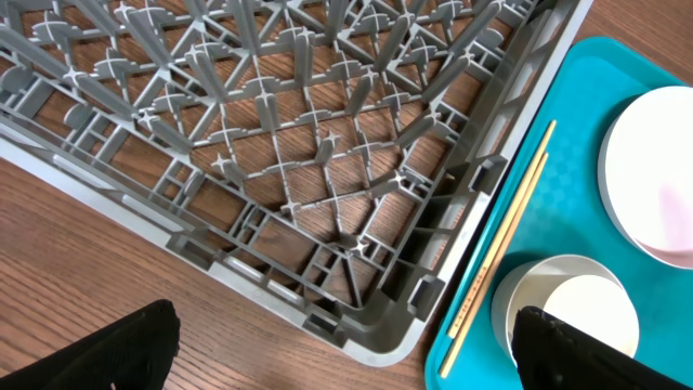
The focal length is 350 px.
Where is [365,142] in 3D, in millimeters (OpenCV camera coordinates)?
(15, -46, 303)

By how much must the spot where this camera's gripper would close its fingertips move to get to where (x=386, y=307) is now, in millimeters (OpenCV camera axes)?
(31, 52, 177)

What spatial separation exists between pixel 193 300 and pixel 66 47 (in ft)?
0.766

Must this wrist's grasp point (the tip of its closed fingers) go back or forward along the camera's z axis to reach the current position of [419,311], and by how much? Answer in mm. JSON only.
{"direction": "forward", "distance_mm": 137}

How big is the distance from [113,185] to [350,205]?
184 mm

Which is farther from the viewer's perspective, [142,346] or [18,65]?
[18,65]

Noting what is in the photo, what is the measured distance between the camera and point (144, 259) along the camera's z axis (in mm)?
300

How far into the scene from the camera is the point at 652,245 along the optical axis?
0.349m

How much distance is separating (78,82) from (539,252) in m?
0.401

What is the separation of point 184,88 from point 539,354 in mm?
312

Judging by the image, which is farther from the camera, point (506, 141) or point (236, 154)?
point (236, 154)

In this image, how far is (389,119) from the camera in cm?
33.6

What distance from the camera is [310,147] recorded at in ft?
1.059

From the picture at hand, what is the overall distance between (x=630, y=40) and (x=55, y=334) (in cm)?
63.0

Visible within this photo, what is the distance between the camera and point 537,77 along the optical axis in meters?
0.251

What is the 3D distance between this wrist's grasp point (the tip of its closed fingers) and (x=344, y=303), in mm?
219

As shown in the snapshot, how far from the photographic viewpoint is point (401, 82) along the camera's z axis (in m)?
0.330

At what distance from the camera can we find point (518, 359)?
0.309ft

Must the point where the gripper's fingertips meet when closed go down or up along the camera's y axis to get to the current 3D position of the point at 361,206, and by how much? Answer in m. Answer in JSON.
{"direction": "up", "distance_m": 0.024}

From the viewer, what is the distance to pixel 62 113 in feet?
0.964

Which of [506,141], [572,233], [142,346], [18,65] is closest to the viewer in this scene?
[142,346]

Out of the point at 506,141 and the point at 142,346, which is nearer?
the point at 142,346

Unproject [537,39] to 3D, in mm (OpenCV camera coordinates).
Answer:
(158, -130, 290)

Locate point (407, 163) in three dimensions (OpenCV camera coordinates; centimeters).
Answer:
(5.7, -3.1, 33.4)

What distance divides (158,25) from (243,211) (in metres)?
0.176

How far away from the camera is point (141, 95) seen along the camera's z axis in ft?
0.960

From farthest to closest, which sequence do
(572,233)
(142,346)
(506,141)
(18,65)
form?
1. (572,233)
2. (18,65)
3. (506,141)
4. (142,346)
